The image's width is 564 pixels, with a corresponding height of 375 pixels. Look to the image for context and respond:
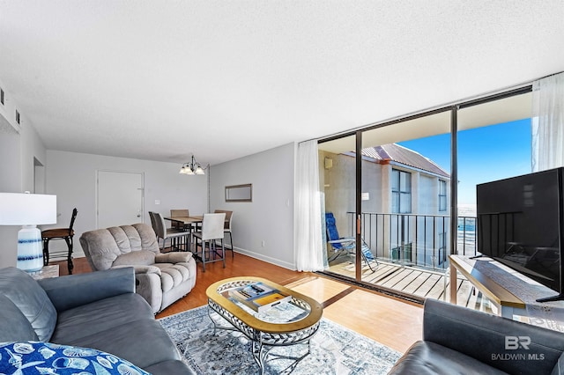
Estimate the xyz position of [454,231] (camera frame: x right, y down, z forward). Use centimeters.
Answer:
(190, 48, 259)

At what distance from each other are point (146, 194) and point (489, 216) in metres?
6.59

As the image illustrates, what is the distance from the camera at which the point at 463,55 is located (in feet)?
5.56

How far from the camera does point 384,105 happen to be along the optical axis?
2.62m

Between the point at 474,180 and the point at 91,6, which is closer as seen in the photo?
the point at 91,6

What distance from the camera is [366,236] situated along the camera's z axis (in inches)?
167

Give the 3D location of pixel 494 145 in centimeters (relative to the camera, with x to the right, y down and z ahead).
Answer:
(232, -46, 255)

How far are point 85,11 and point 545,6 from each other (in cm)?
253

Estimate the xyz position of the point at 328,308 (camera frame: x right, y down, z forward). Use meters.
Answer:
(0.53, 1.38, 2.67)

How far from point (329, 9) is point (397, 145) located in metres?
2.84

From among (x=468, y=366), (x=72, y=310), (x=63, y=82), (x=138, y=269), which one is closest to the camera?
(x=468, y=366)

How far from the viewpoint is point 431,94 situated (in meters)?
2.36

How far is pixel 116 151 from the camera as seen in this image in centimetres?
506

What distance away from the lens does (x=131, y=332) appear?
1370 millimetres

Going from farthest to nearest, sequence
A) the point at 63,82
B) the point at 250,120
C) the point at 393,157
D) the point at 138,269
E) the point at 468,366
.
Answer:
the point at 393,157 → the point at 250,120 → the point at 138,269 → the point at 63,82 → the point at 468,366

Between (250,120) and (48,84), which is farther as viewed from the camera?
(250,120)

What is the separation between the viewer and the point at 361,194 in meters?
3.51

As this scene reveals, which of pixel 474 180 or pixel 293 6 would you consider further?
pixel 474 180

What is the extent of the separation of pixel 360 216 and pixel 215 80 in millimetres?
2615

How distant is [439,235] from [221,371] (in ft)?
11.0

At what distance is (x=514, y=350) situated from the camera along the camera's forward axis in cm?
113

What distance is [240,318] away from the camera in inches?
64.0

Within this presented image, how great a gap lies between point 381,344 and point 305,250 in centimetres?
208
